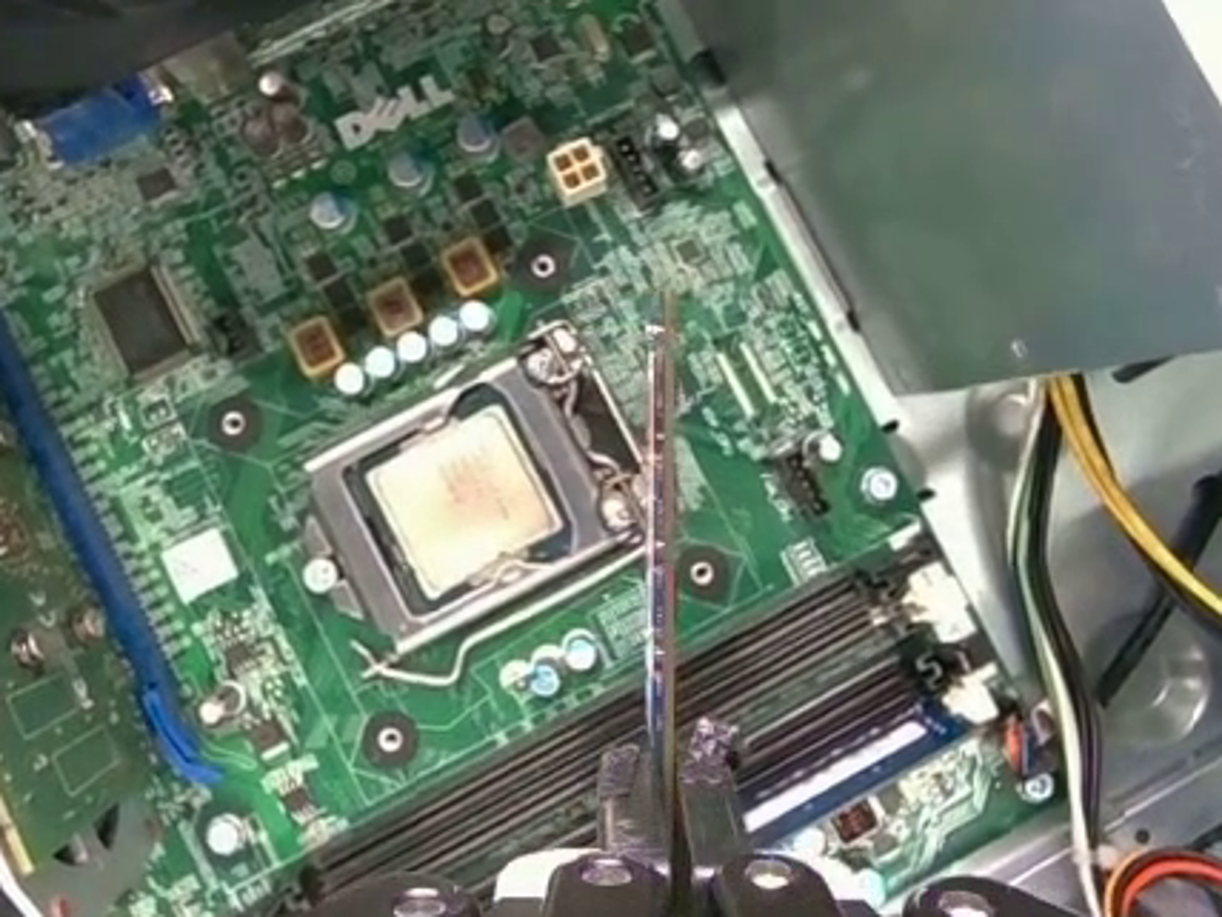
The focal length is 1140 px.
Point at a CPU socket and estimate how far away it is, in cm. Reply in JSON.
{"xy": [495, 487], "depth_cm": 23.9}
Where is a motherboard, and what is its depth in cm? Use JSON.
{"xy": [195, 409], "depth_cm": 24.4}
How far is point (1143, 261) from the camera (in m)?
0.14
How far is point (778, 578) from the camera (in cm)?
24.5
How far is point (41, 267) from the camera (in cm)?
24.5
